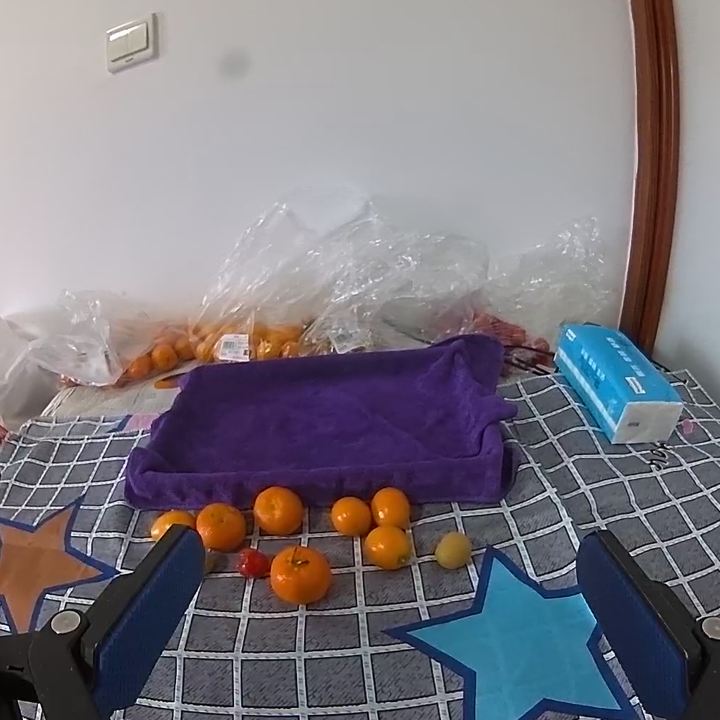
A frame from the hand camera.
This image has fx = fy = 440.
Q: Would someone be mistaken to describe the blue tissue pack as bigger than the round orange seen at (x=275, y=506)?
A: no
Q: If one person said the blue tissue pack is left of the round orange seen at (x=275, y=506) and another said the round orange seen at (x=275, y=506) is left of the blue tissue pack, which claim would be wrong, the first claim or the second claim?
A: the first claim
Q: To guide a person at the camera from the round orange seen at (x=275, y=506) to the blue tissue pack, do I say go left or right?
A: right
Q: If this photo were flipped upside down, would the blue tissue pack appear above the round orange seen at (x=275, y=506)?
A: no
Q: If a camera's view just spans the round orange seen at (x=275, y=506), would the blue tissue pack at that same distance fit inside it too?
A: no
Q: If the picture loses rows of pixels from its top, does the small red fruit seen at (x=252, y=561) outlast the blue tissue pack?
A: yes
